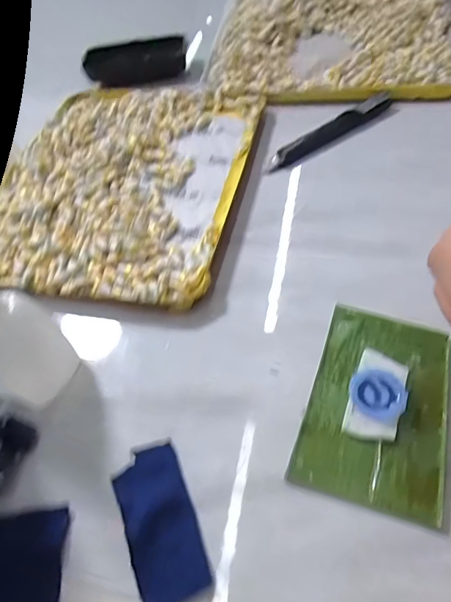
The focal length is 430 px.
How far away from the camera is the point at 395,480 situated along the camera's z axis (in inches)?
7.92

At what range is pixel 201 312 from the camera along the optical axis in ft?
0.892

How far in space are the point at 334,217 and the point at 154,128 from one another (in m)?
0.182

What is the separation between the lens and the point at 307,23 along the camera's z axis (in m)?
0.462

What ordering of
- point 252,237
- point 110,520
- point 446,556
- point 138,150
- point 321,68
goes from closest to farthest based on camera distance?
point 446,556
point 110,520
point 252,237
point 138,150
point 321,68

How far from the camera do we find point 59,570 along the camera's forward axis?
198mm

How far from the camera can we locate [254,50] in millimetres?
441

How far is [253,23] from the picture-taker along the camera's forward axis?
1.497 ft

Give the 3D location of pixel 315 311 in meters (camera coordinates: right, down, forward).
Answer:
(0.055, 0.007, 0.265)

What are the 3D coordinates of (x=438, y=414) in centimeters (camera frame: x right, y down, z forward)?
(10.5, 5.6, 21.4)

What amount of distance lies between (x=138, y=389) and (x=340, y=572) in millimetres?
134

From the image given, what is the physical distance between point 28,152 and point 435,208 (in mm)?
333

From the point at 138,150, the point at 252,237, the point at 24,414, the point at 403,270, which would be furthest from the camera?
the point at 138,150

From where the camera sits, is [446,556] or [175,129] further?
[175,129]

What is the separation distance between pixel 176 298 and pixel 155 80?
11.98 inches

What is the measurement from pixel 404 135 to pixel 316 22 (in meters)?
0.207

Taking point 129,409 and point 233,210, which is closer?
point 129,409

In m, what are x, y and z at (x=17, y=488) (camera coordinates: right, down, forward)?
(-0.106, 0.096, 0.221)

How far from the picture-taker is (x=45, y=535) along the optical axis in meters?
0.207

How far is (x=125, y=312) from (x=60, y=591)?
0.488 ft

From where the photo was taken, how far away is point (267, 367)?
246 mm

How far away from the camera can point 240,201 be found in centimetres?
33.2

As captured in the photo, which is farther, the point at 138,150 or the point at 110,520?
the point at 138,150
